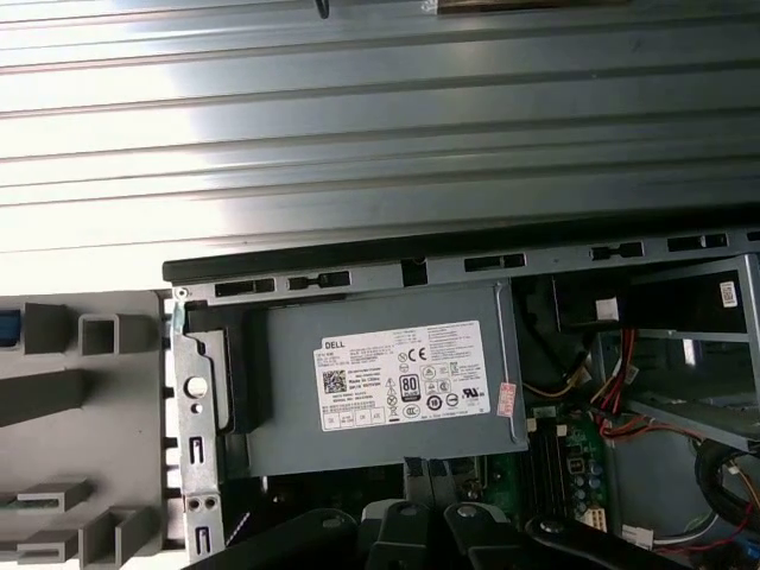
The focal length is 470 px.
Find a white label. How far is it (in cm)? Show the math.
Position in the image: (423, 373)
Endpoints: (318, 386), (483, 366)
Size in pixels = √((483 − 318)² + (386 − 366)²) = 166 px
Actual size ≈ 7.6 cm
Distance from the camera = focal length × actual size ÷ size in pixels = 470 × 7.6 ÷ 166 = 21.5 cm
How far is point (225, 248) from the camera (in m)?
0.379
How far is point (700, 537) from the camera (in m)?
0.345
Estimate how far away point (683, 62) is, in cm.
38.1
